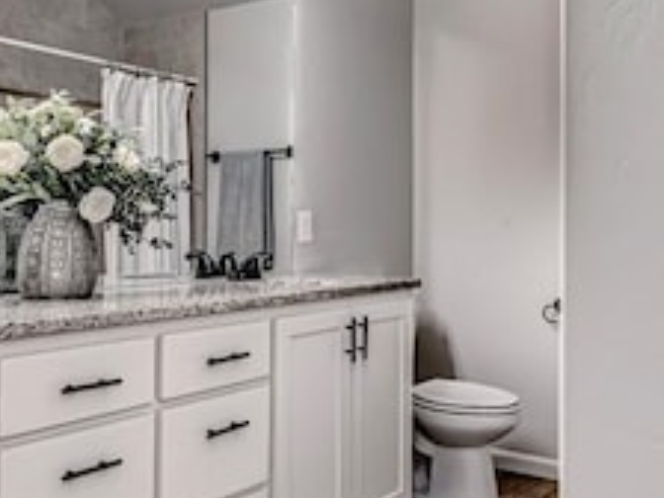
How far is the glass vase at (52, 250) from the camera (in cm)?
183.8
